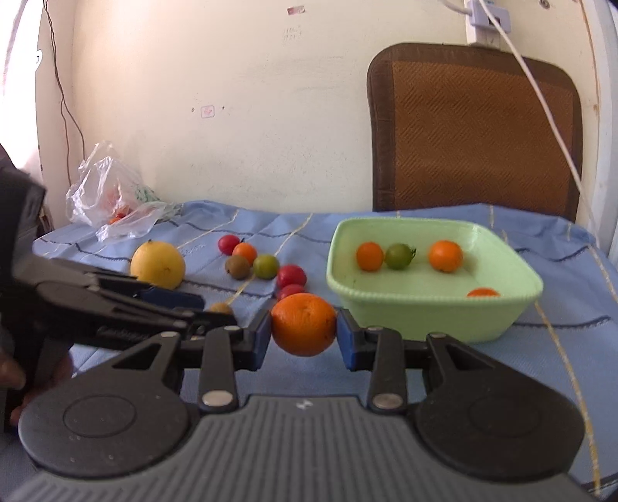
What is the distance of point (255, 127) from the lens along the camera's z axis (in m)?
0.503

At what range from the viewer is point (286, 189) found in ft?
1.758

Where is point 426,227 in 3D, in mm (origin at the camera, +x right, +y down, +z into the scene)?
(146, -26, 321)

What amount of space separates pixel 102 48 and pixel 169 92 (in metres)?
0.362

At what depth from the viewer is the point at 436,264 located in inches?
11.65

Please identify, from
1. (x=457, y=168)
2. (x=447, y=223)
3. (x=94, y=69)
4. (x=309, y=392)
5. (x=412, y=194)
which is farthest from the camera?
(x=94, y=69)

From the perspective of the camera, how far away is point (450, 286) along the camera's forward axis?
0.906 ft

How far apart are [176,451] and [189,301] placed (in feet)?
0.686

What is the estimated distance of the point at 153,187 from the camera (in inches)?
25.53

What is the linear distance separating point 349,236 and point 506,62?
0.377 m

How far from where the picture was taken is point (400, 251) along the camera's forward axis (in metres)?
0.305

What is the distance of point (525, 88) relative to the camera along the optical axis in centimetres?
29.4

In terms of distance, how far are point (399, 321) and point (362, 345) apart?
0.106 m

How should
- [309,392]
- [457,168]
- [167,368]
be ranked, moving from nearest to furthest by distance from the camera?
[167,368] → [309,392] → [457,168]

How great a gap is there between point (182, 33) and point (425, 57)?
0.494m

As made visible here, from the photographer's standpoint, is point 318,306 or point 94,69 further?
point 94,69

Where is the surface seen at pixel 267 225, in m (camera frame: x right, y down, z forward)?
(-0.065, -0.041, 0.511)

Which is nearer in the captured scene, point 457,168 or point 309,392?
point 309,392

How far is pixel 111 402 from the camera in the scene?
1.84 inches

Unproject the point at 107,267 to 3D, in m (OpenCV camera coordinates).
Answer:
(-0.287, 0.027, 0.353)

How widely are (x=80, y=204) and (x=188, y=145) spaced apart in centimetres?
26.6

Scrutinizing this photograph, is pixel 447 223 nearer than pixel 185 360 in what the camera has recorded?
No

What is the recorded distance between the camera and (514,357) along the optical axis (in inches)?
6.75
